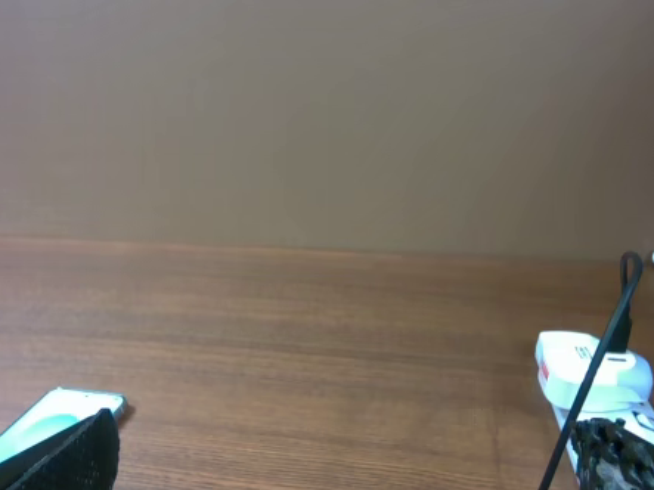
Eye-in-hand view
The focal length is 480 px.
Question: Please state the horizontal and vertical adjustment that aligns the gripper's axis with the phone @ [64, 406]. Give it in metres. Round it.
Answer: 0.22 m to the left / 0.18 m down

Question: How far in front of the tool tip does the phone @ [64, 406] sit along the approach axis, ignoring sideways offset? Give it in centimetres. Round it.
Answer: 21 cm

